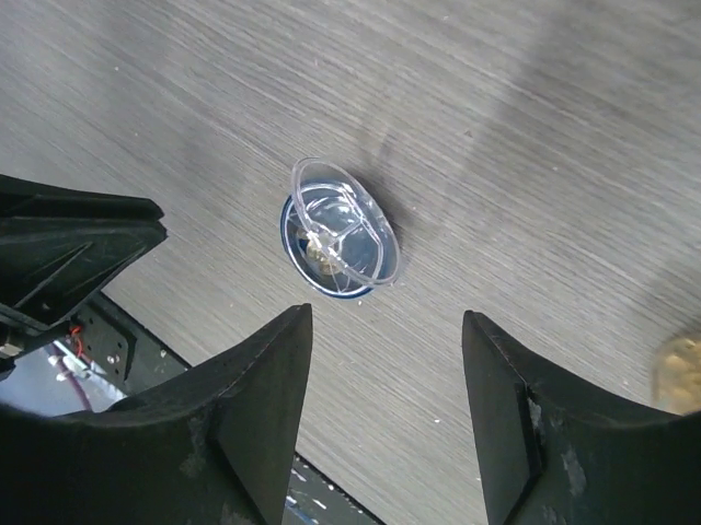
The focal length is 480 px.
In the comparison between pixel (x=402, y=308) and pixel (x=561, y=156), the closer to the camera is pixel (x=561, y=156).
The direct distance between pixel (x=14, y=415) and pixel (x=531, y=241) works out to 23.0 cm.
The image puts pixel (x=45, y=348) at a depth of 56.0 cm.
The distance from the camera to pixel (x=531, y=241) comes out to 23.6 cm.
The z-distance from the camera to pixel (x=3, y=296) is 25.1 cm.
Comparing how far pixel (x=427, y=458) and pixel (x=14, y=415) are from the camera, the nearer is pixel (x=14, y=415).
